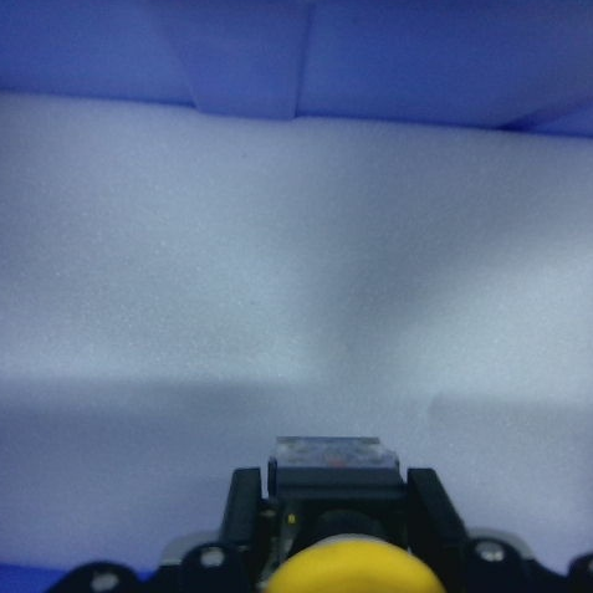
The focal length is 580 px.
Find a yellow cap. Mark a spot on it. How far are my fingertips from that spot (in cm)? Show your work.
Where the fingertips would meet: at (333, 502), depth ~ 16.0 cm
Yellow cap: at (351, 565), depth ~ 11.8 cm
Forward = object depth - fingertip depth = 11.8 - 16.0 = -4.2 cm
Right of the fingertips ~ 0.0 cm
Down from the fingertips ~ -0.3 cm
Straight-line distance = sqrt(forward**2 + right**2 + down**2) = sqrt((-4.2)**2 + 0.0**2 + (-0.3)**2) = 4.2 cm
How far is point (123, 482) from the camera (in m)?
0.24
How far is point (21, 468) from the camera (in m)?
0.24
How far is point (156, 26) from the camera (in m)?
0.14
